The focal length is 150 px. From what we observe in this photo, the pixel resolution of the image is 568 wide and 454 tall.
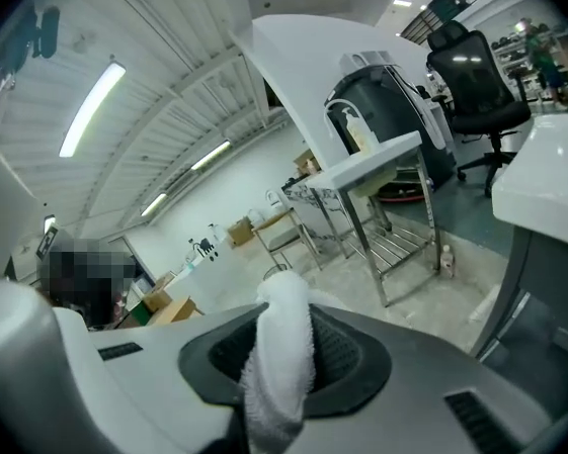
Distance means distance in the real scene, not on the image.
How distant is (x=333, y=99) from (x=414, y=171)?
0.883 meters

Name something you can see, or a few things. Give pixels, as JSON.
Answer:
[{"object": "towel", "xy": [280, 365]}]

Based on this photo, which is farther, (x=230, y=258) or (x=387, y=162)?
(x=230, y=258)

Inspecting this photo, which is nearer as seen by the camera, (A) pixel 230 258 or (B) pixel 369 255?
(B) pixel 369 255

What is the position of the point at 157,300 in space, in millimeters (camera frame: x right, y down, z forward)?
(-3483, 2011, 3247)

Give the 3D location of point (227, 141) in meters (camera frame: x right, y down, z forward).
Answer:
(-1.434, -2.172, 3.443)

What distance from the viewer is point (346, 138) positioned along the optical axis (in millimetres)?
1247

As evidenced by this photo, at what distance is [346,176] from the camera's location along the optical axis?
52.5 cm

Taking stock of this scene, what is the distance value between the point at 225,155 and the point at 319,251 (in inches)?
165.09

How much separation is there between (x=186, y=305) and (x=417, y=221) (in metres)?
2.048

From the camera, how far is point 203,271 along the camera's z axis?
2259 mm

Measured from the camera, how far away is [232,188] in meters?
4.698

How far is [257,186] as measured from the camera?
470.8 centimetres

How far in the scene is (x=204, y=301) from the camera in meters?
2.052

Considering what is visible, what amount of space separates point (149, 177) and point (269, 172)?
335.8 cm

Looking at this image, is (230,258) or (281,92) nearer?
(281,92)

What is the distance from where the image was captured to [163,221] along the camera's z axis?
4841 mm

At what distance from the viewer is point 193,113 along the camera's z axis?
7.285ft
